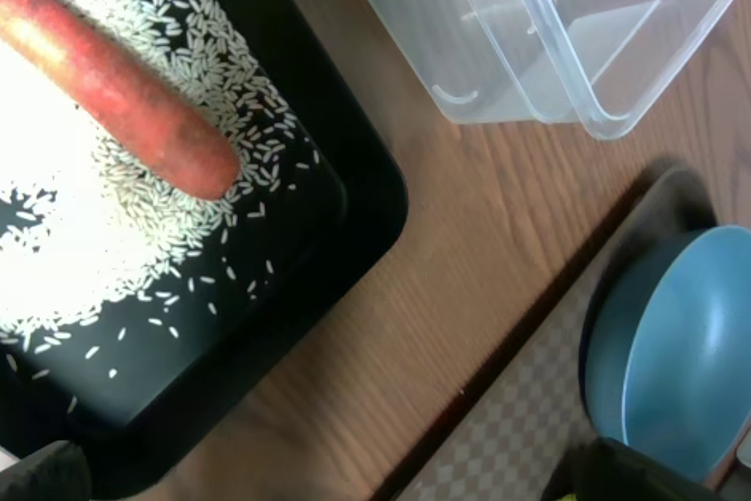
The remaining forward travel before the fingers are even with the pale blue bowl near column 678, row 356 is 11.4 inches.
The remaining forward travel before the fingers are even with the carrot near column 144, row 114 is 4.9 inches.
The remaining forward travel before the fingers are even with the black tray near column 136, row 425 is 4.3 inches.
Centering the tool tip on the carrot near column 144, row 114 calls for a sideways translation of 2.7 inches left.
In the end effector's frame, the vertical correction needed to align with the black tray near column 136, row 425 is 3.4 inches down.
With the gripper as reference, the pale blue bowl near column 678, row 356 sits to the right.
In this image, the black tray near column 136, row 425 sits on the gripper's left.
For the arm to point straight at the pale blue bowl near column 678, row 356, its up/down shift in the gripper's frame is 6.7 inches down.
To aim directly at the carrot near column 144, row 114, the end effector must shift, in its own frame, up.
